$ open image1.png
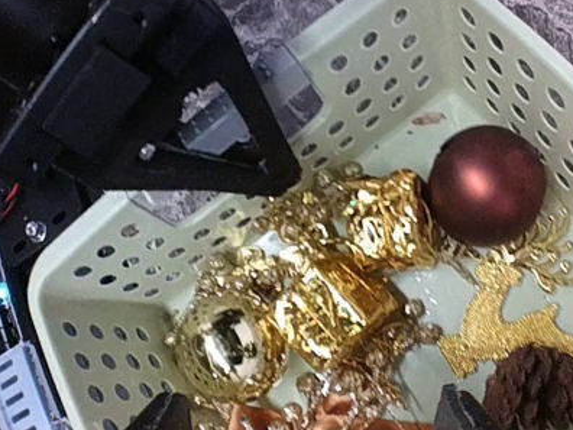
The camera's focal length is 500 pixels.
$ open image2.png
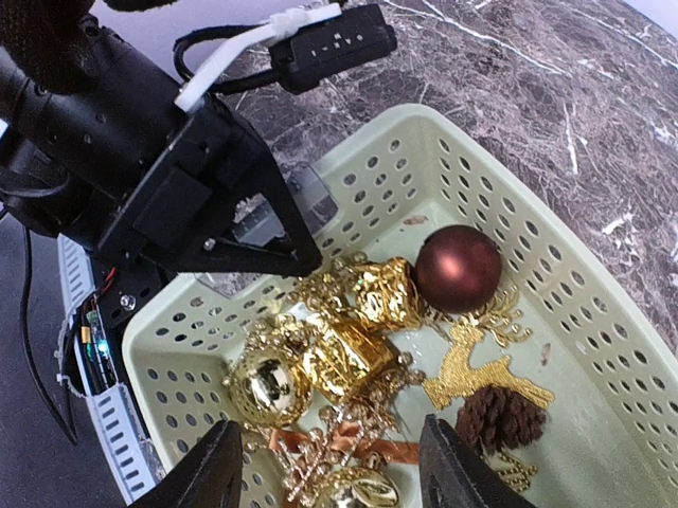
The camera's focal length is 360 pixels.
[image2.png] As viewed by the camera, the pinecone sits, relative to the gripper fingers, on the right.
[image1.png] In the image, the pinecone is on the right.
